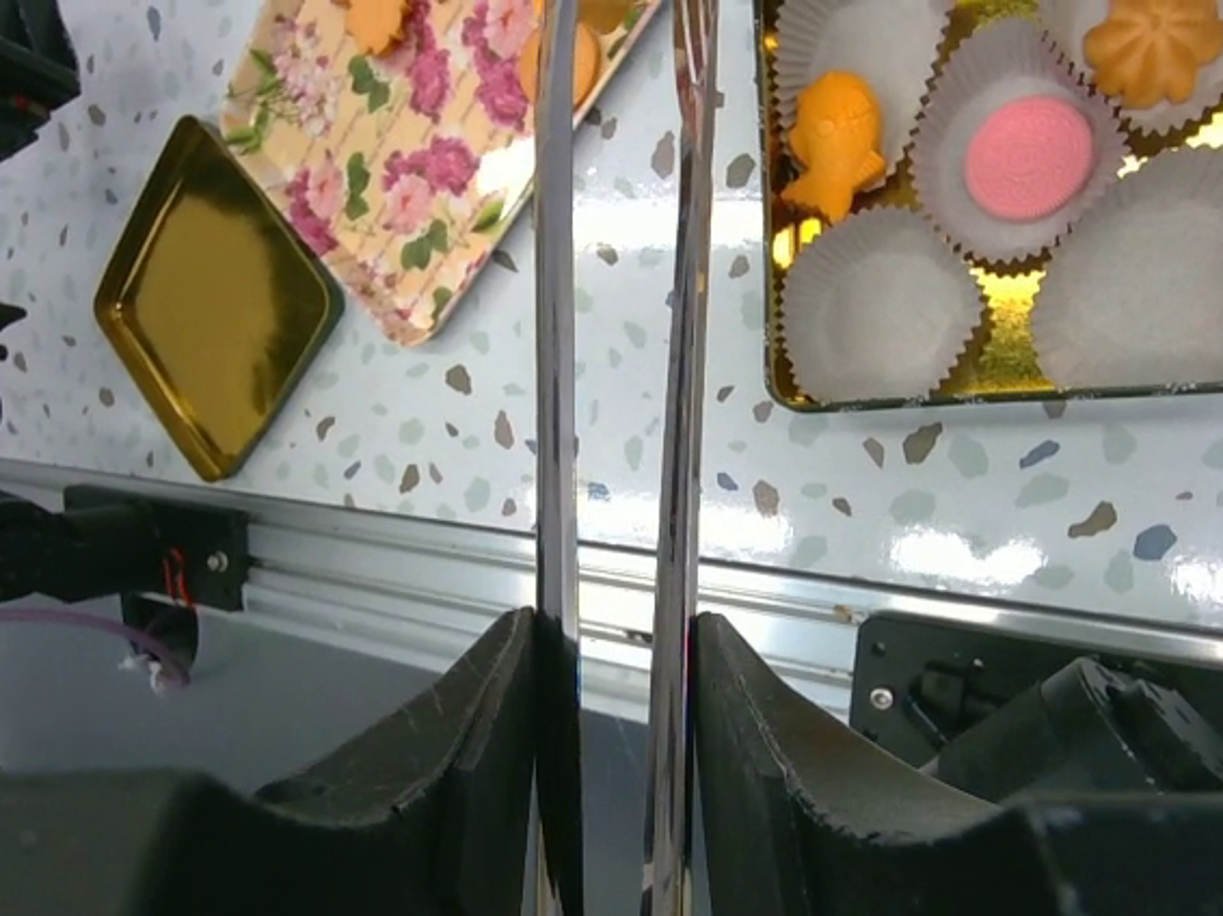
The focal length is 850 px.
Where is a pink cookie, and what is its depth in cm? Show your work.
Position in the image: (1027, 163)
Endpoints: (988, 117), (1071, 200)
Span in the image = sqrt((1071 - 988)^2 + (200 - 117)^2) = 117 px
Physical span ≈ 4.4 cm
Distance = focal length * physical span / span in the image = 850 * 4.4 / 117 = 32.0 cm
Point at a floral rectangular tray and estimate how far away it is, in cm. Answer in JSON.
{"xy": [394, 156], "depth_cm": 46.5}
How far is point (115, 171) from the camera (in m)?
0.586
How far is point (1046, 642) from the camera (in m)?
0.340
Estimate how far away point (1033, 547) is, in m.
0.346
